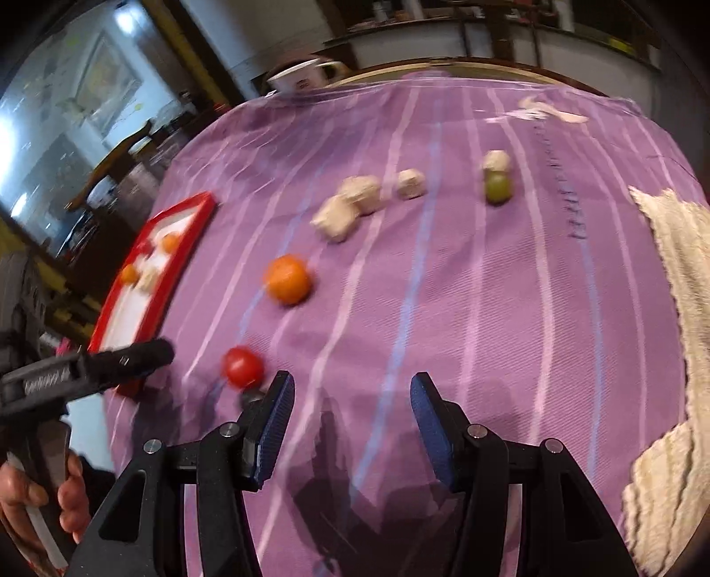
<question>To push the red fruit at 242,367 away from the green fruit at 499,191, which side of the red fruit at 242,367 does my hand go on, left or right, from the camera's view?</question>
<answer>right</answer>
<question>Between the red fruit at 242,367 and the image centre, which has the smaller pixel x-coordinate, the centre or the object?</question>
<answer>the object</answer>
<question>Is a leftward sweep from the image centre the one that risks meeting the purple cloth at 536,309?</question>
<answer>no</answer>
<question>If y grows downward from the top of the photo, does the red fruit at 242,367 have a bigger y than the orange at 287,279?</question>
<answer>yes</answer>
<question>If a waterline drawn on the image rose steadily from its bottom edge, which of the red fruit at 242,367 or the green fruit at 499,191 would it reach first?</question>
<answer>the red fruit</answer>
<question>Hit the purple cloth at 536,309 sideways toward the farthest side edge of the frame. Which way is that, right or left?</question>
<answer>left</answer>
